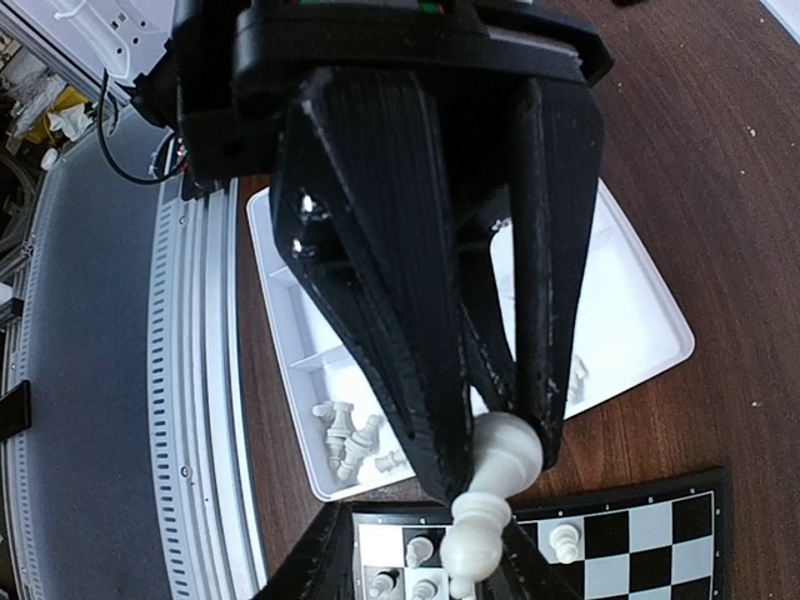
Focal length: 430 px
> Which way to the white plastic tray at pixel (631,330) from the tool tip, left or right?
right
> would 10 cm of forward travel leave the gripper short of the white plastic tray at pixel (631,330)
yes
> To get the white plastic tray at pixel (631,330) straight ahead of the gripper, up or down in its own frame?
down
